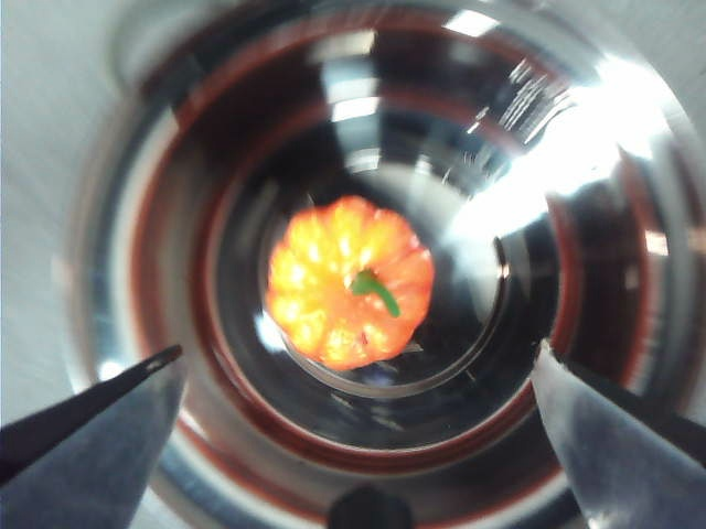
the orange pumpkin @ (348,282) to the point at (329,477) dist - 87 millimeters
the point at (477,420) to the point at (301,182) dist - 151 millimeters
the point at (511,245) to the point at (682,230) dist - 92 millimeters
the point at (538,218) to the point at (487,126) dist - 54 millimeters
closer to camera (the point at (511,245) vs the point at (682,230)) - The point at (682,230)
